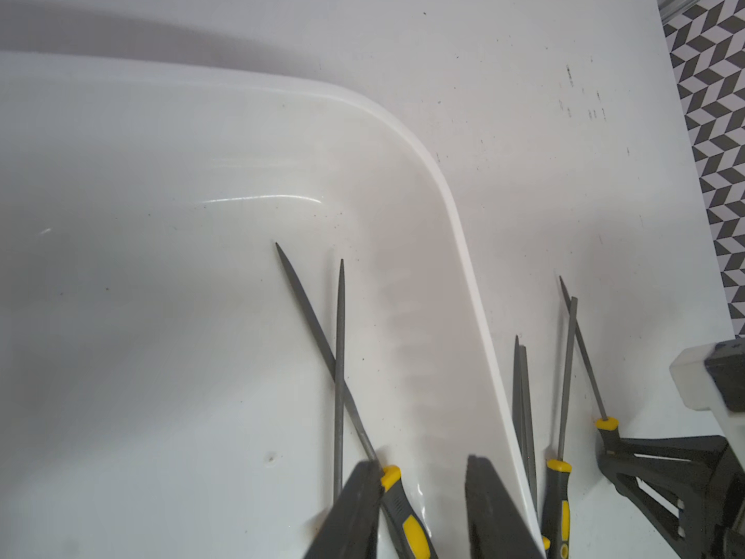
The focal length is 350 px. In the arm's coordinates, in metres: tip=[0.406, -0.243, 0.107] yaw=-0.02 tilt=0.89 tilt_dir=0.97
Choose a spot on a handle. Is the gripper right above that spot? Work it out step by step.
Handle: pixel (409, 536)
Spot straight below the gripper: (292, 413)
Gap right in the picture ≈ 0.060 m
Gap up in the picture ≈ -0.058 m
Picture right, in the arm's axes = (cos(yaw), sin(yaw)) = (cos(-0.02), sin(-0.02)) = (1.000, -0.020)
Picture up, in the arm's axes = (-sin(yaw), cos(yaw)) = (0.020, 1.000)
Move = gap right · picture right + gap up · picture up = 0.060 · (1.000, -0.020) + (-0.058) · (0.020, 1.000) = (0.059, -0.059) m
New position = tip + move = (0.406, -0.243) + (0.059, -0.059) = (0.465, -0.302) m
Length of the move = √(0.059² + (-0.059)²) = 0.083 m
Lined up (within 0.02 m)? 0.083 ≥ 0.02, so no
